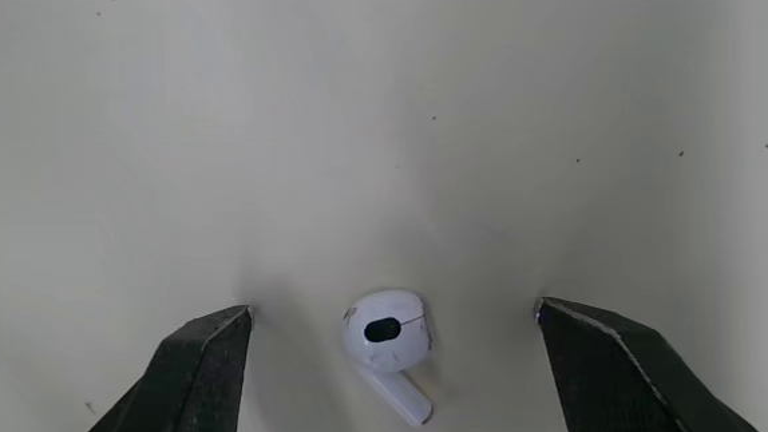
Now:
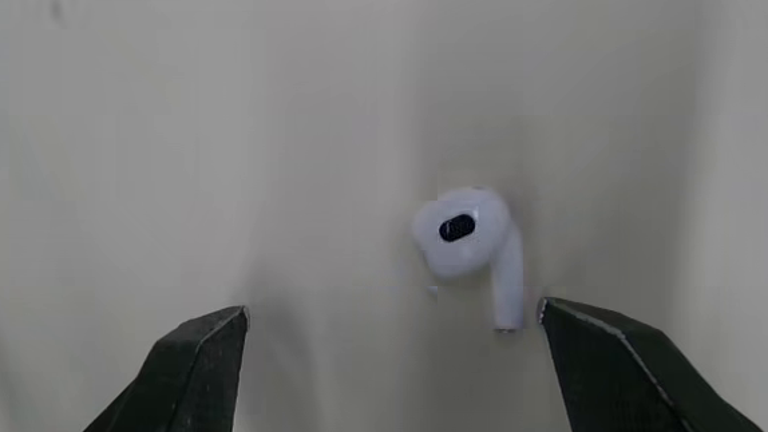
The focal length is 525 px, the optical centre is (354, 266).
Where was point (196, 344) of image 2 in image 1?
on the gripper
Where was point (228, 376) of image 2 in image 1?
on the gripper
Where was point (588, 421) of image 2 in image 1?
on the gripper
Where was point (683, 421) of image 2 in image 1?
on the gripper
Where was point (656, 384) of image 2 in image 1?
on the gripper
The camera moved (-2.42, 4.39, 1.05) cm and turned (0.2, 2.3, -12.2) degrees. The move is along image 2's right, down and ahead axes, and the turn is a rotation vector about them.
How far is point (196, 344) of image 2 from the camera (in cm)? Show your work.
Same point in image 1: it moves with the camera, so can't triangulate
Depth by eye: about 7.7 cm
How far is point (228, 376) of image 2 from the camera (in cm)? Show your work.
Same point in image 1: it moves with the camera, so can't triangulate
Depth by eye: about 8.6 cm
